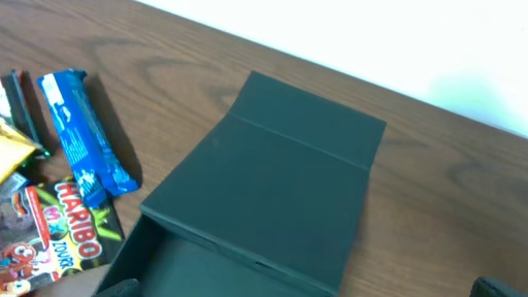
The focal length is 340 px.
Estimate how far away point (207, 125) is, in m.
0.439
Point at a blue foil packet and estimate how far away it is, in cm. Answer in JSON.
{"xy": [104, 179], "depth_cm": 37.8}
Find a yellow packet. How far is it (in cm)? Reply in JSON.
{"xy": [3, 147], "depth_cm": 36.5}
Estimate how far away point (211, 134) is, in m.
0.410
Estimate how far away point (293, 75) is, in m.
0.476
